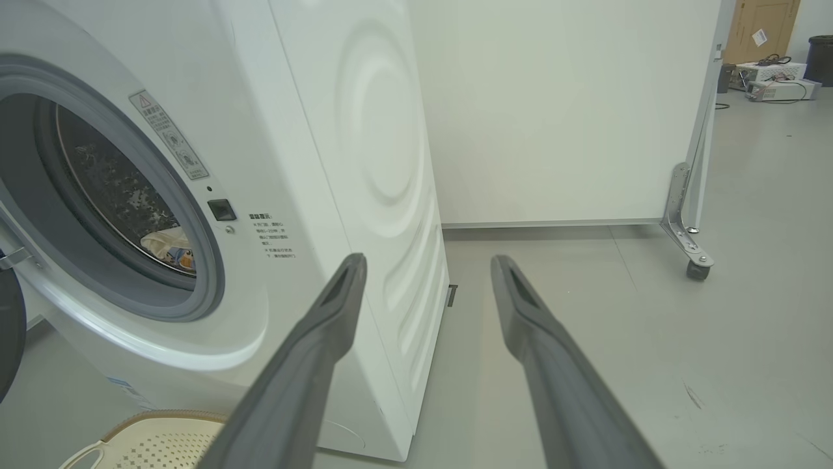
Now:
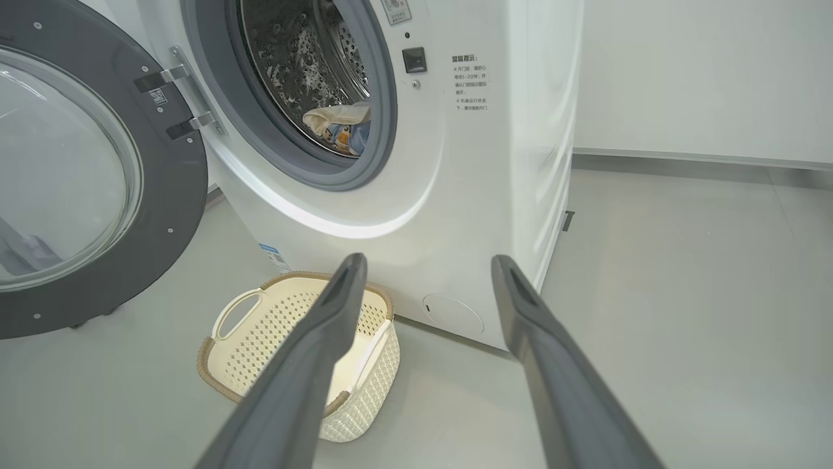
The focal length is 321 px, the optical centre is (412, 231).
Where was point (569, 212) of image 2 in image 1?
[452, 286]
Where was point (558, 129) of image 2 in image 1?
[410, 230]
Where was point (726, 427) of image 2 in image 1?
out of view
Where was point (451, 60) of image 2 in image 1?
[250, 217]
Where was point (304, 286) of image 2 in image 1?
[159, 427]
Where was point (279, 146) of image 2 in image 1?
[112, 276]
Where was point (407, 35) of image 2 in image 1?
[209, 188]
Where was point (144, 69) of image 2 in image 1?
out of view
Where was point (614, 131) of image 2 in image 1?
[480, 208]
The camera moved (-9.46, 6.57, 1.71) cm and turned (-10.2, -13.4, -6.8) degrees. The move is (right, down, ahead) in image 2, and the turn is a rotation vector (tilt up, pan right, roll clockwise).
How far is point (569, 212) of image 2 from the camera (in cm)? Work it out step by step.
In image 1: (452, 286)
Lens distortion: small
Without the rotation = (452, 286) rotated by (10.2, 13.4, 6.8) degrees = (527, 239)
Shift in x = 527 - 569 = -42 px
Pixels from centre = 527 - 412 = 115 px
Depth = (focal length × move right - pixels from centre × move ahead) / shift = (321 × (-9.46) - 115 × 1.71) / (-42) = (-3036.66 - 196.65) / (-42) = -3233.31 / (-42) = 77.0 cm
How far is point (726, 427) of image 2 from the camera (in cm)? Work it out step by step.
In image 1: out of view, so can't triangulate
Depth by eye ≈ 38.1 cm
